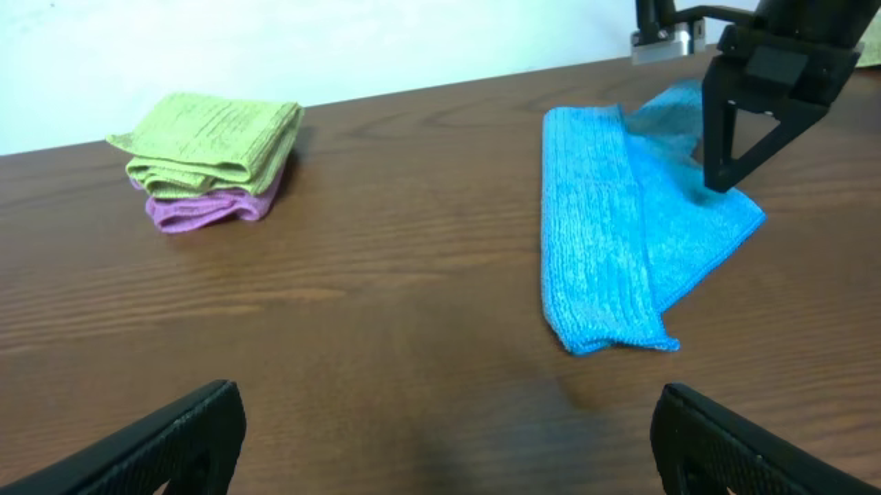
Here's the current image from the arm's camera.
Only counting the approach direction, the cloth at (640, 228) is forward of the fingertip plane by 9 in.
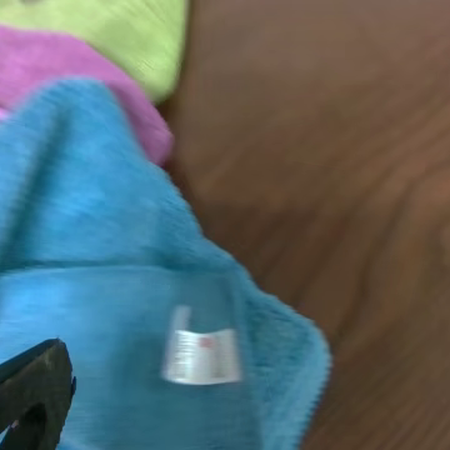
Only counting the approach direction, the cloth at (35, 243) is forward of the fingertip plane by 3 in.
